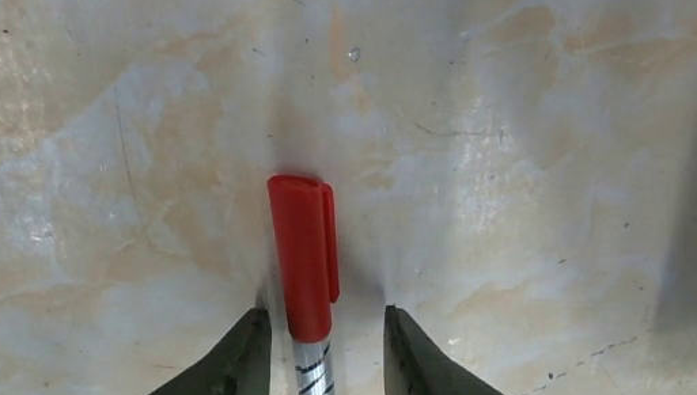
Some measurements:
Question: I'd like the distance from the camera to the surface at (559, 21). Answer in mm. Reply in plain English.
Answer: The camera is separated from the surface at (559, 21) by 130 millimeters.

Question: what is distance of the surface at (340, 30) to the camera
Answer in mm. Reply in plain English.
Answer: Relative to the camera, the surface at (340, 30) sits at a depth of 124 millimeters.

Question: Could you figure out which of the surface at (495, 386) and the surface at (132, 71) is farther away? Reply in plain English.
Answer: Comparing the surface at (132, 71) and the surface at (495, 386), the more distant object is the surface at (495, 386).

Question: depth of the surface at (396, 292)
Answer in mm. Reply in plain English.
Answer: In this image, the depth of the surface at (396, 292) is roughly 152 millimeters.

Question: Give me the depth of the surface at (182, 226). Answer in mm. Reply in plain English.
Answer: Relative to the camera, the surface at (182, 226) sits at a depth of 136 millimeters.

